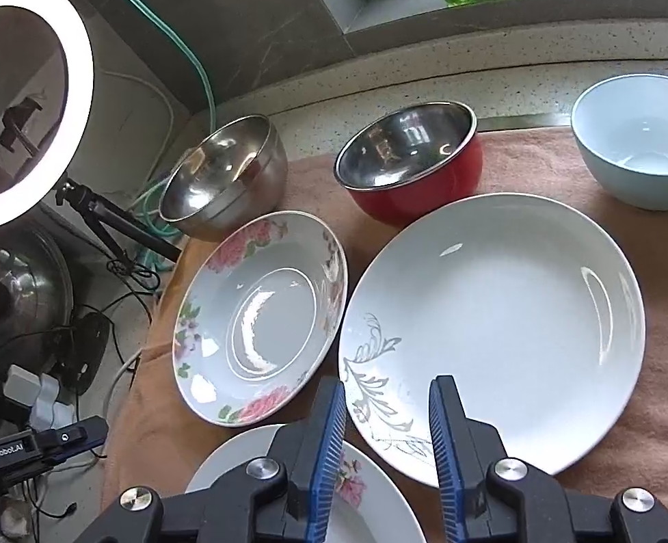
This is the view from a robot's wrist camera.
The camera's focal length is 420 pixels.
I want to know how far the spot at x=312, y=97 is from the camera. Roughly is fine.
Somewhere near 57 centimetres.

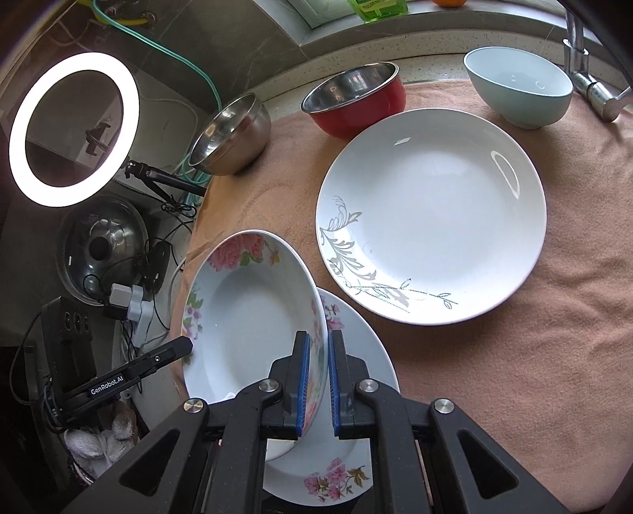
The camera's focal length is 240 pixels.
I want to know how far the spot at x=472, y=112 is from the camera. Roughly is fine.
Somewhere near 17 centimetres.

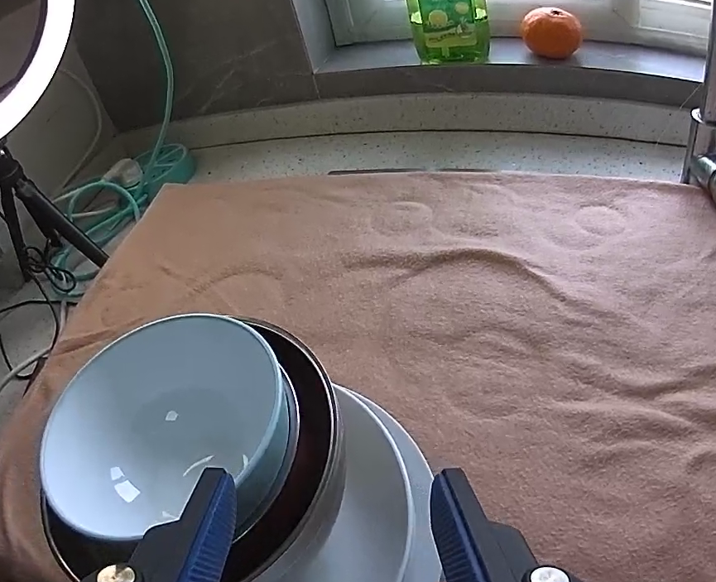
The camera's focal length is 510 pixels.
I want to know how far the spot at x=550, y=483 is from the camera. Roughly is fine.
Somewhere near 25 centimetres.

